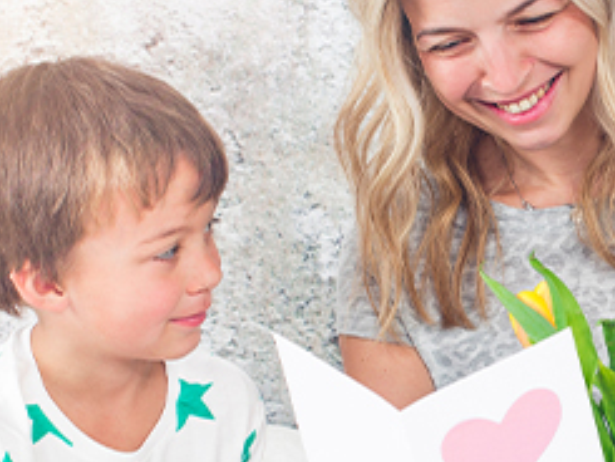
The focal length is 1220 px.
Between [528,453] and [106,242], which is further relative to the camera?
[106,242]

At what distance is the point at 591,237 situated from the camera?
4.42ft

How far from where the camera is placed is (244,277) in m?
2.07

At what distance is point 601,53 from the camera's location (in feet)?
4.30

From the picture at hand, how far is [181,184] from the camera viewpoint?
1.32 m

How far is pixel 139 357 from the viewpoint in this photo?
1.34 meters

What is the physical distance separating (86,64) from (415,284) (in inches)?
17.0

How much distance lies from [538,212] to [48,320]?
0.55m

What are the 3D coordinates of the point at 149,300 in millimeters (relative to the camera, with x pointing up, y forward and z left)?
(-71, 1288, 157)

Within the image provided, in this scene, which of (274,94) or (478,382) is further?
(274,94)

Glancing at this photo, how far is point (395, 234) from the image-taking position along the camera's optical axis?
1.40 meters

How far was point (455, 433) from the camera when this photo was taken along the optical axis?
2.68 feet

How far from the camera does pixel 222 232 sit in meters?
2.07

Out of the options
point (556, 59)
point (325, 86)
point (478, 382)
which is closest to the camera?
point (478, 382)

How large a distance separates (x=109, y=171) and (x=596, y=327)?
1.84 ft

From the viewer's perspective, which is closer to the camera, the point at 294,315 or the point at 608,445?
the point at 608,445

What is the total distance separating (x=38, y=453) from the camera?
1312 millimetres

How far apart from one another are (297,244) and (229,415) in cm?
67

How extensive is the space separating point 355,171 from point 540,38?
0.31 m

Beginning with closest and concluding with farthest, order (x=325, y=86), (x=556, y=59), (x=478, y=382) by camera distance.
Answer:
(x=478, y=382) → (x=556, y=59) → (x=325, y=86)

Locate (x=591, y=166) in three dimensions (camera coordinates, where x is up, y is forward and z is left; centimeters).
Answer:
(7, 137, -32)

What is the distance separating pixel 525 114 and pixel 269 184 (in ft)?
2.76

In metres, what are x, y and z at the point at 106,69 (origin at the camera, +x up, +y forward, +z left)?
(0.17, 1.40, 0.21)
